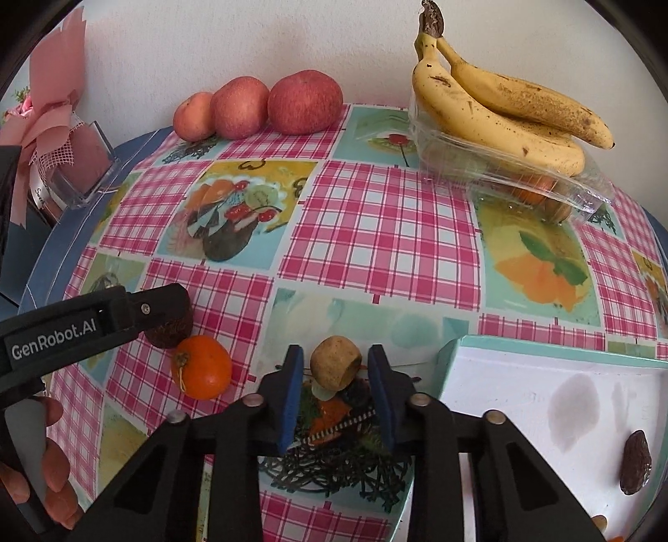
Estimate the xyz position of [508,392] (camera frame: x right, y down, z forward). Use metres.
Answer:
(0.096, 0.058, 0.107)

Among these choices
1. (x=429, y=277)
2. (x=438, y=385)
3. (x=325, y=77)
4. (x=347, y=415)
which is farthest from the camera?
(x=325, y=77)

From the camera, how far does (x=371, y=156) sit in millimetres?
205

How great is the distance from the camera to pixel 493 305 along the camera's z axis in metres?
0.129

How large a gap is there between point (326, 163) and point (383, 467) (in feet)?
0.734

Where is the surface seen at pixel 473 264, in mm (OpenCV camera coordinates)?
(87, -14, 141)

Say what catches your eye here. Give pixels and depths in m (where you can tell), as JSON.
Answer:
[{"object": "dark date-like fruit", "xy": [636, 463]}, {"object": "ribbon", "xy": [63, 154]}, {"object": "white tray", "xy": [522, 375], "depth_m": 0.109}, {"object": "small tan round fruit", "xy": [335, 362], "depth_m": 0.113}, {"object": "clear plastic box", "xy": [522, 179]}]

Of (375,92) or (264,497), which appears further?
(375,92)

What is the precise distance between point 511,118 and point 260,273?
0.230 meters

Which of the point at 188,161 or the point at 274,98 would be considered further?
the point at 188,161

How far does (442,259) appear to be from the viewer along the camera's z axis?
0.145m

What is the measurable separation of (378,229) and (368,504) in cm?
16.3

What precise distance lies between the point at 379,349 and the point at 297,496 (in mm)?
92

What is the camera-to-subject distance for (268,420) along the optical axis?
0.237 ft

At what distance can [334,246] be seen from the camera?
0.519ft

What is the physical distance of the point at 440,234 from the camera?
155mm

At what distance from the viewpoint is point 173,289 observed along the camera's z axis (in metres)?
0.137

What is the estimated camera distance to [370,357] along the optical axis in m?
0.112
